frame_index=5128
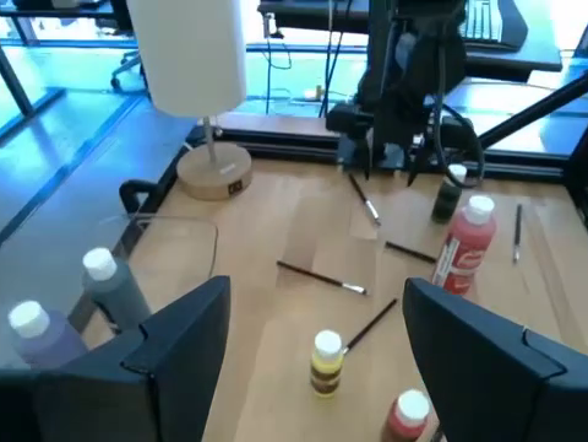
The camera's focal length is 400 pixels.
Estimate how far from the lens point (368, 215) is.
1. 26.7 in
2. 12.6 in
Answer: 1. 26.7 in
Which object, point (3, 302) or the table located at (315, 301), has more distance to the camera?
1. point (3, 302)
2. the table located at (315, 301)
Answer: 1. point (3, 302)
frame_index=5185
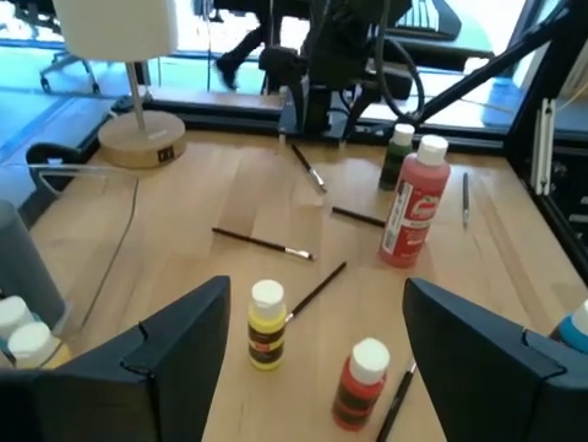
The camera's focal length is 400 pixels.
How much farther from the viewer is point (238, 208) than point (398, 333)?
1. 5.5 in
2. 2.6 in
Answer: 1. 5.5 in
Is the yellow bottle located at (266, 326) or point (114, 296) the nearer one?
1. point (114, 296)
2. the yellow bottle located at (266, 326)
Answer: 2. the yellow bottle located at (266, 326)
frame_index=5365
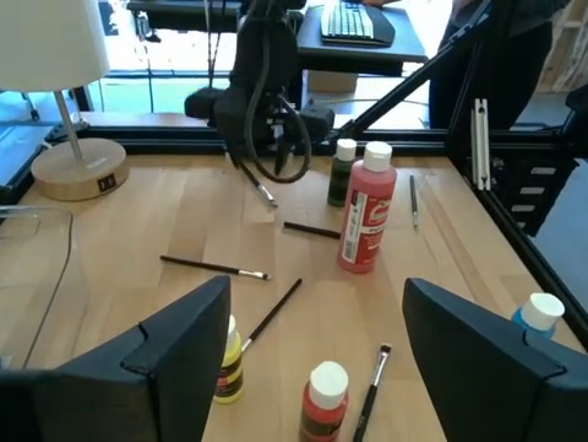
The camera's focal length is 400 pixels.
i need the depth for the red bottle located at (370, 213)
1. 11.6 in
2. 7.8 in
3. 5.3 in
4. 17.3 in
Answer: 4. 17.3 in
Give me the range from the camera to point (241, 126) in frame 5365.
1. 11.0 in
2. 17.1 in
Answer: 2. 17.1 in
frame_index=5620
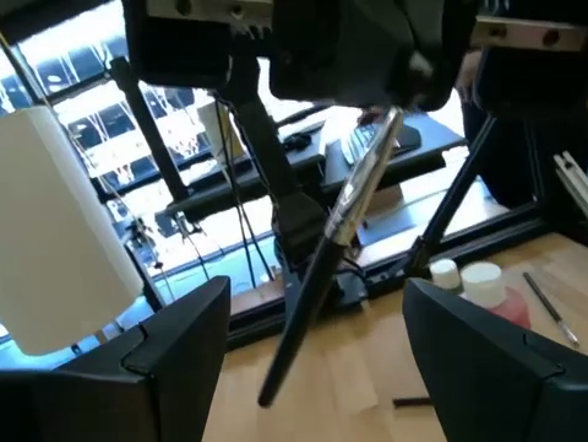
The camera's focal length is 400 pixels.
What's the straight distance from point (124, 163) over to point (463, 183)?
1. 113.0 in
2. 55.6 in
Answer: 1. 113.0 in
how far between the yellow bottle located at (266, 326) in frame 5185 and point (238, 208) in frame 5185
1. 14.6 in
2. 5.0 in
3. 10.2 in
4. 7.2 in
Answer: 3. 10.2 in
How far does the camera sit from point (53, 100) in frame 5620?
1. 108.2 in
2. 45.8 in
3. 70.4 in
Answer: 1. 108.2 in
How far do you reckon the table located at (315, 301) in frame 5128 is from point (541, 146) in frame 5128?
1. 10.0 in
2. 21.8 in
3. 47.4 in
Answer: 2. 21.8 in
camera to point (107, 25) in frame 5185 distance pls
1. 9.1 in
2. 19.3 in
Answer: 2. 19.3 in
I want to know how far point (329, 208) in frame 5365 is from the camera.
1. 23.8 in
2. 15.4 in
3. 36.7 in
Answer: 1. 23.8 in
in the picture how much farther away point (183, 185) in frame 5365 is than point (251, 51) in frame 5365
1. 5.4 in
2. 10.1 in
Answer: 2. 10.1 in
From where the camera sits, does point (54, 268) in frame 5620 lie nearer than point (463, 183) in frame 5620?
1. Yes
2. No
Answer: 1. Yes
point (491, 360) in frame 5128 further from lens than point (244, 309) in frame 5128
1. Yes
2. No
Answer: 2. No
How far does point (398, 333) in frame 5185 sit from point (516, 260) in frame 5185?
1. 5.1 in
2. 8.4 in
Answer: 2. 8.4 in
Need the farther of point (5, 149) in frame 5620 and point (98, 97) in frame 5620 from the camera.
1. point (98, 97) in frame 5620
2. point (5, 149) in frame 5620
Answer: 1. point (98, 97) in frame 5620
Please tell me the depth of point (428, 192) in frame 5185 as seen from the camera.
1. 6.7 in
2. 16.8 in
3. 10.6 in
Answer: 2. 16.8 in
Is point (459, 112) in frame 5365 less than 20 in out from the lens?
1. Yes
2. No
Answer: 2. No
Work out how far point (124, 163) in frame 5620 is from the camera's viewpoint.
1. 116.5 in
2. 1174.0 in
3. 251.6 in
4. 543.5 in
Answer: 1. 116.5 in
